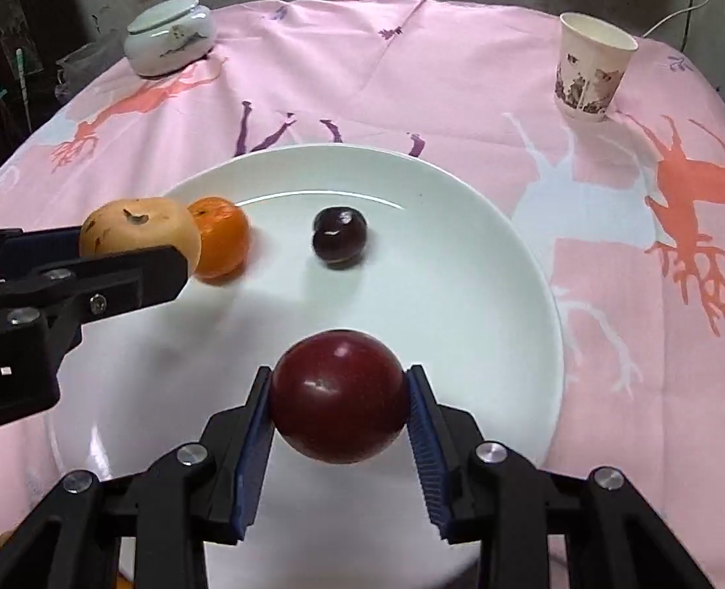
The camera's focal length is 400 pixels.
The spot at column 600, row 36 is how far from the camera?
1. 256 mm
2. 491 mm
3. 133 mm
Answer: 1
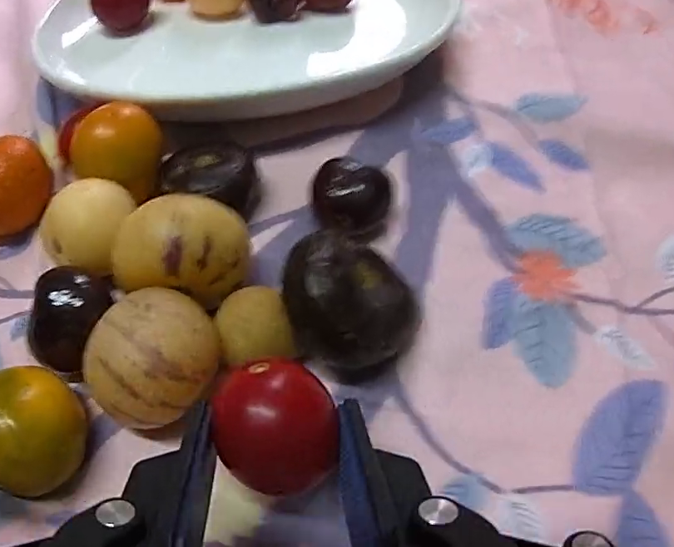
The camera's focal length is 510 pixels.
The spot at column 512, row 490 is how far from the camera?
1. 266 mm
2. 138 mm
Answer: 2
